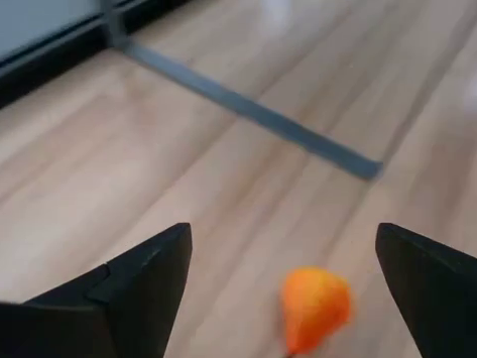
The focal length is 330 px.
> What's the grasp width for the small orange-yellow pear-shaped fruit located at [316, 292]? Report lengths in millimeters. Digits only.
27
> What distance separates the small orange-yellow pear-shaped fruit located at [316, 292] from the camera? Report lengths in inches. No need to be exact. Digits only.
5
